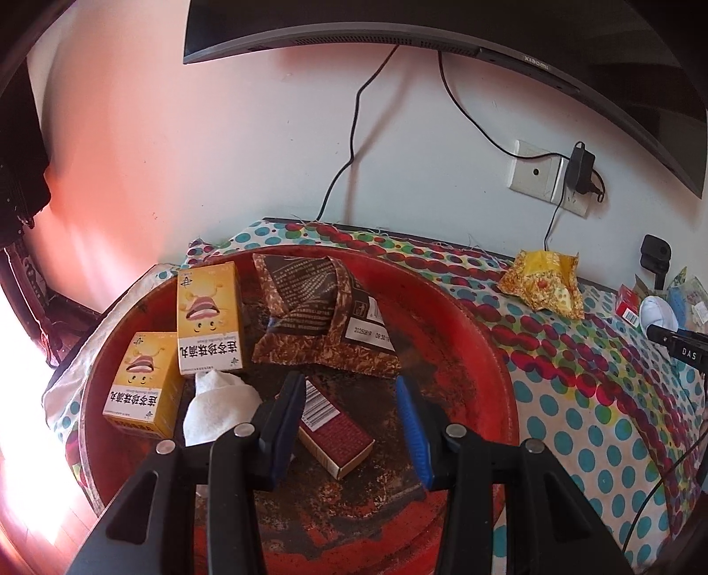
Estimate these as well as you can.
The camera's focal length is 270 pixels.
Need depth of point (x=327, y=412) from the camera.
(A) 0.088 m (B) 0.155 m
(B) 0.155 m
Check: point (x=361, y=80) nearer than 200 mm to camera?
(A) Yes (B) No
(B) No
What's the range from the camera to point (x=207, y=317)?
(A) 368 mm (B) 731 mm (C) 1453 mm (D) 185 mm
(D) 185 mm
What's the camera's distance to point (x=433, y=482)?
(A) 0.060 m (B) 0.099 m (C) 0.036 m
(A) 0.060 m
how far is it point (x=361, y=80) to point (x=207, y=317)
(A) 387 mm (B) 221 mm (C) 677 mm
(A) 387 mm
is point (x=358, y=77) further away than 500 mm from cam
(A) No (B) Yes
(A) No
